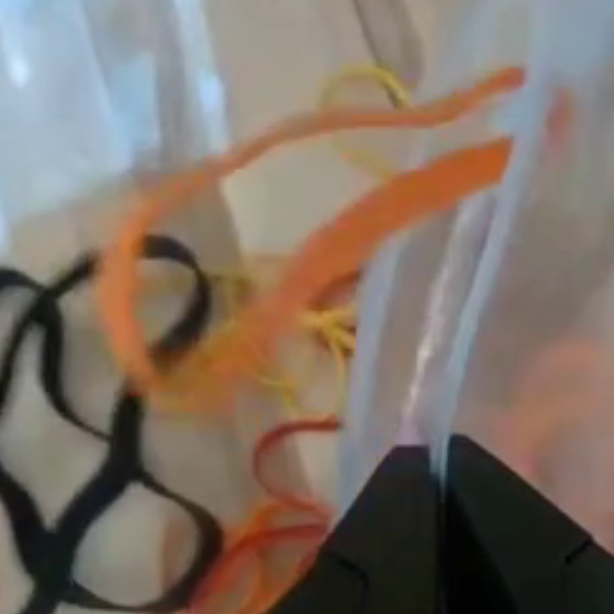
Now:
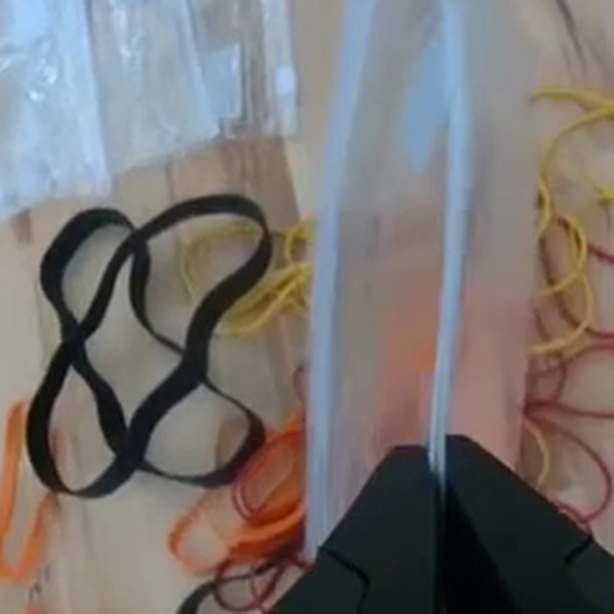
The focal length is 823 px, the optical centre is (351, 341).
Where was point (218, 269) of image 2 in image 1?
[146, 328]
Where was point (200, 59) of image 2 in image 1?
[105, 77]
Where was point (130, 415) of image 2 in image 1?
[50, 525]
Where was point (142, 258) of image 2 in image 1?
[54, 324]
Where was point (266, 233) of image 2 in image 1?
[201, 278]
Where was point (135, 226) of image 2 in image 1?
[41, 285]
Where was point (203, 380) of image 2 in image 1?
[138, 473]
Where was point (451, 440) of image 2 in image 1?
on the gripper
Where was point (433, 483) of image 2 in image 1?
on the gripper
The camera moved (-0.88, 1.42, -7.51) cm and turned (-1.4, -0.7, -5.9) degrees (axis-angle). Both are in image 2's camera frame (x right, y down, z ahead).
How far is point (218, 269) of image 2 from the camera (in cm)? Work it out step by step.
Same point in image 1: (146, 328)
Lens distortion: small
Corrected for the turn = (146, 328) rotated by (1.4, 0.7, 5.9) degrees = (160, 288)
Parallax in x = 160 − 218 = -58 px
Pixels from centre = 160 − 351 = -191 px
Depth = (focal length × move right − pixels from centre × move ahead) ÷ parallax = (823 × (-0.88) − (-191) × (-7.51)) ÷ (-58) = (-724.24 − 1434.41) ÷ (-58) = -2158.65 ÷ (-58) = 37.2 cm
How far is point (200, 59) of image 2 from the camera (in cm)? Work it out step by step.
Same point in image 1: (105, 77)
Lens distortion: small
Corrected for the turn = (105, 77) rotated by (1.4, 0.7, 5.9) degrees = (143, 32)
Parallax in x = 143 − 200 = -57 px
Pixels from centre = 143 − 351 = -208 px
Depth = (focal length × move right − pixels from centre × move ahead) ÷ parallax = (823 × (-0.88) − (-208) × (-7.51)) ÷ (-57) = (-724.24 − 1562.08) ÷ (-57) = -2286.32 ÷ (-57) = 40.1 cm
